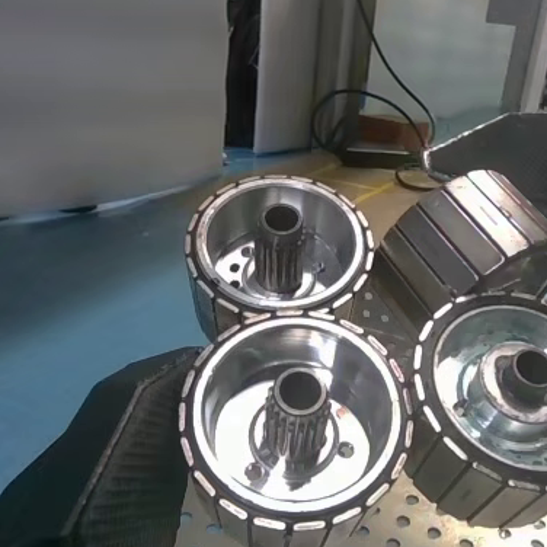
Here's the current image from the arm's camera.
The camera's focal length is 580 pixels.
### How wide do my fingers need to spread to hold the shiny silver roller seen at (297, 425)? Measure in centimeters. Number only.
3.4

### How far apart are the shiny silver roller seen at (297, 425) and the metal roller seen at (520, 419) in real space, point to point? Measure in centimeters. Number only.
3.1

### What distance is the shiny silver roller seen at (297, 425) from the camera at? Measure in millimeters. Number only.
79

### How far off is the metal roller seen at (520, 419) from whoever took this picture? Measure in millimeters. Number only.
80

